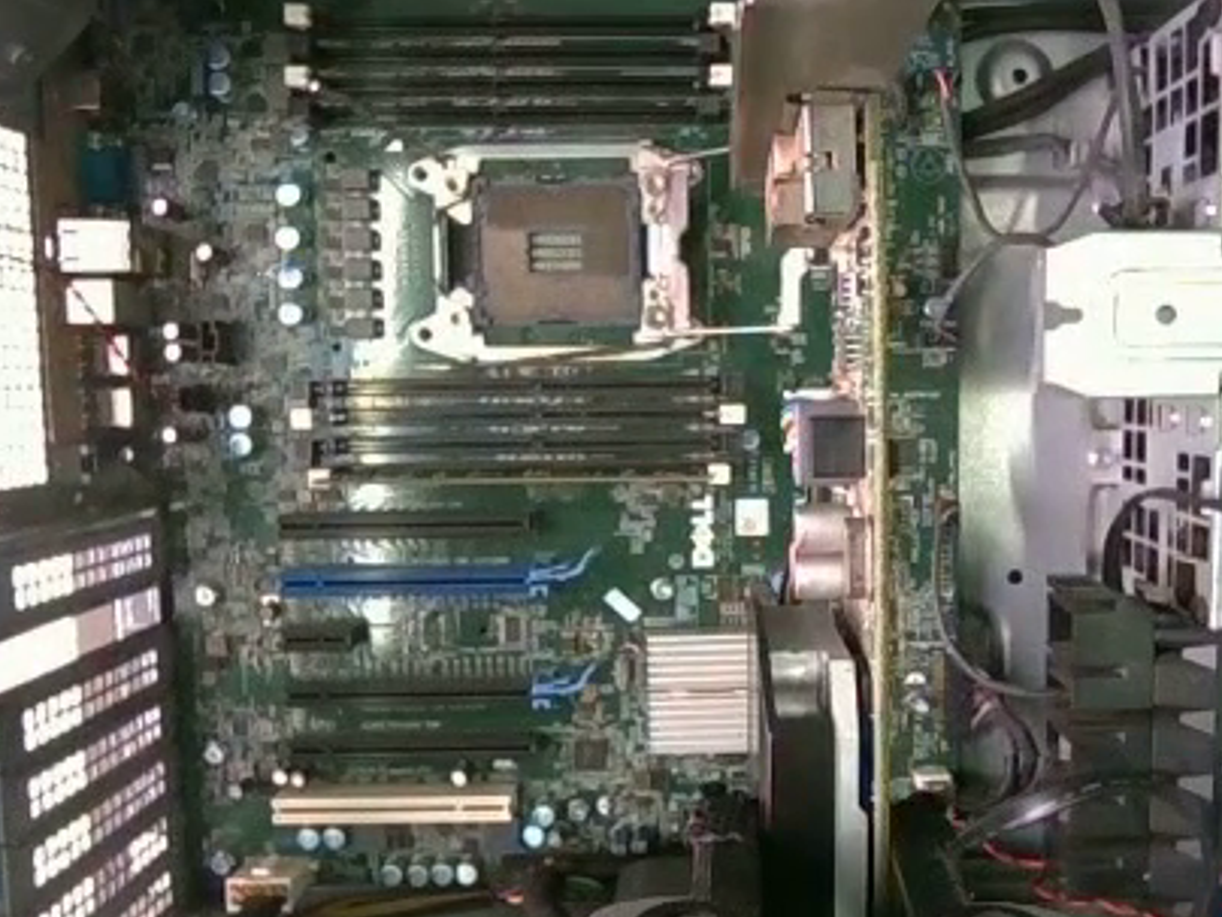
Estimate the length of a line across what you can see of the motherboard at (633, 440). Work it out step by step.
True size: about 28.5 cm
Endpoints: (152, 440), (954, 440)
Size in the image = 954 - 152 = 802 px
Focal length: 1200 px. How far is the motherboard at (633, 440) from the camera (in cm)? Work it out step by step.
Depth = focal length * true size / size in the image = 1200 * 28.5 / 802 = 42.6 cm
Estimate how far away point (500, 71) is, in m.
0.416
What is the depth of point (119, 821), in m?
0.390
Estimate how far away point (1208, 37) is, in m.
0.363
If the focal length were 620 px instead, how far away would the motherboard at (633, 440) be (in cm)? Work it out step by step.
Depth = focal length * true size / size in the image = 620 * 28.5 / 802 = 22.0 cm
